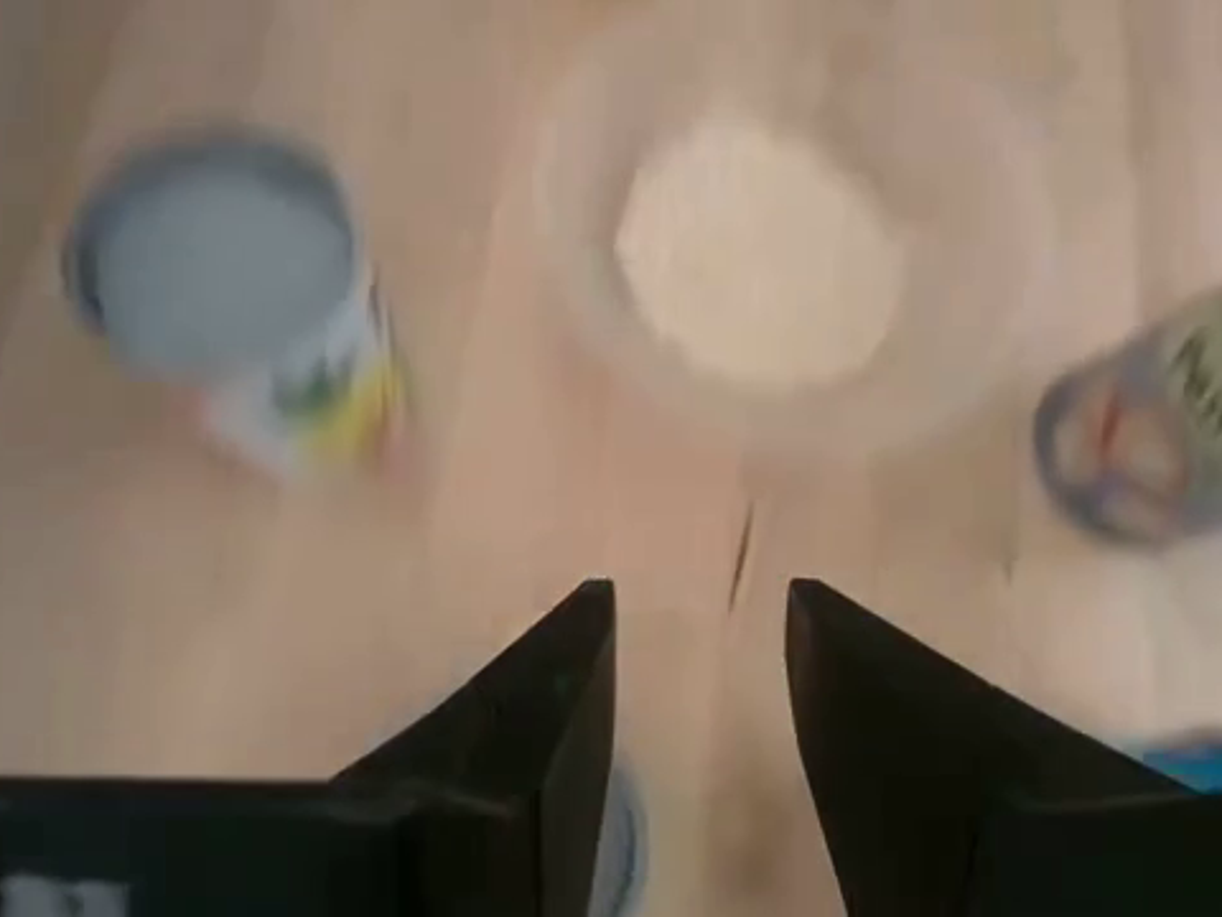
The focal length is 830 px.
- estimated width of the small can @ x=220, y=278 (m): 0.055
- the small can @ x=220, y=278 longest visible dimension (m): 0.094
